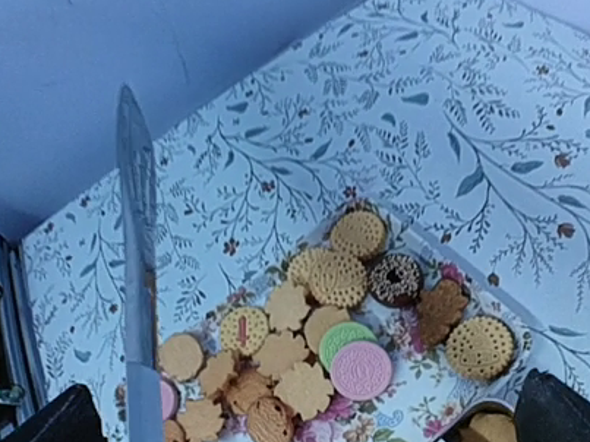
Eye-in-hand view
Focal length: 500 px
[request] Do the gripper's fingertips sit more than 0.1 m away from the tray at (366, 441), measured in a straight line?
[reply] Yes
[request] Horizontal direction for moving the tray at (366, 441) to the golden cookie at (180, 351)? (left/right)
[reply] Left
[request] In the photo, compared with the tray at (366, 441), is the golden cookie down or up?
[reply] Up
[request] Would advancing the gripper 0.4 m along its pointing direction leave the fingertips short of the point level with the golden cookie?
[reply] No
